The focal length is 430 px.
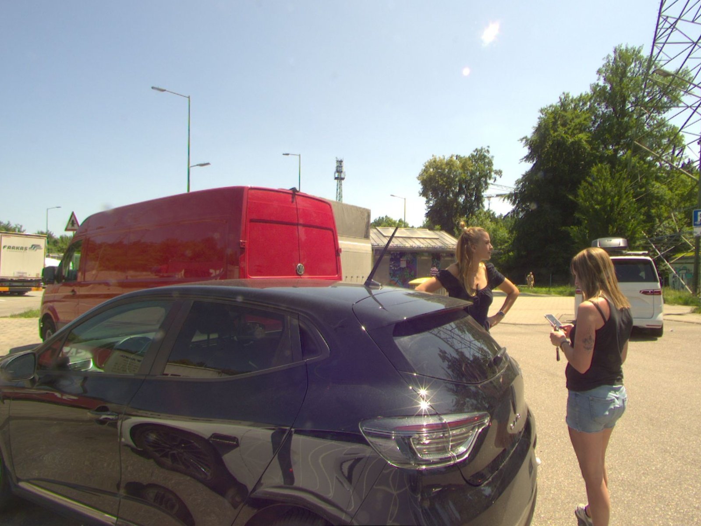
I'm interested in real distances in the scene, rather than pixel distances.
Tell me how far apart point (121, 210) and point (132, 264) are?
1.06m

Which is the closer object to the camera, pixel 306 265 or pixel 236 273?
pixel 236 273

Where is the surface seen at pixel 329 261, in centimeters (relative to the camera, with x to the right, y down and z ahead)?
(-29, -2, 605)

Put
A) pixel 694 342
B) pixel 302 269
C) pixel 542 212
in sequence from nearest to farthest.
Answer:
pixel 302 269
pixel 694 342
pixel 542 212

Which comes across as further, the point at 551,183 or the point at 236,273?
the point at 551,183

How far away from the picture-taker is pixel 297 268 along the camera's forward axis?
5510 millimetres

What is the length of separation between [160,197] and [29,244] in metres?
29.7

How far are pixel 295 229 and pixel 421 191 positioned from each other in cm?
6111

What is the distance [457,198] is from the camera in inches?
2474

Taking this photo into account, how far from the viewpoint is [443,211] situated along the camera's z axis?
214ft

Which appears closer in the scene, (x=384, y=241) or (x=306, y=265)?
(x=306, y=265)

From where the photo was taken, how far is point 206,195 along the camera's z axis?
18.0ft

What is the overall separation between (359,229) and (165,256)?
4.37 m

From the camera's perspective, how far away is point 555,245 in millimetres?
49043

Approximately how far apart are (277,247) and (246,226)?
48 cm

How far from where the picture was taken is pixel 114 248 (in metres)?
6.87

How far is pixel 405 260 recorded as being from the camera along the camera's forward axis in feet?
96.8

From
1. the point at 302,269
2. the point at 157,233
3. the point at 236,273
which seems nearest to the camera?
the point at 236,273

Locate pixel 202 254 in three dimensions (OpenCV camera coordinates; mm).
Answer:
(-1809, -98, 5365)

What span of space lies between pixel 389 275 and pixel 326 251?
2346 centimetres

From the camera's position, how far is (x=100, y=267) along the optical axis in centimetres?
708

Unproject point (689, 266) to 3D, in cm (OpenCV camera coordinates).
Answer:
(2873, 29, 3506)

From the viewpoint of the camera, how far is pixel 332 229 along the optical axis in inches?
242
